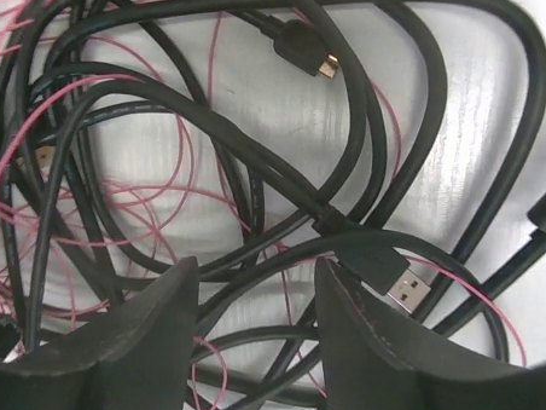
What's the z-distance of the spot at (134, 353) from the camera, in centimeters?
~8 centimeters
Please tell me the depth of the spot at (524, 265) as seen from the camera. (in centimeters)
~16 centimeters
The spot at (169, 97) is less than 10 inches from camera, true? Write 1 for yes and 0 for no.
1
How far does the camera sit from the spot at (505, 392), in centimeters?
~4 centimeters
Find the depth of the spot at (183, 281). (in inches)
~5 inches
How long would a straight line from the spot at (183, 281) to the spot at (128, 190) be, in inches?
~4 inches
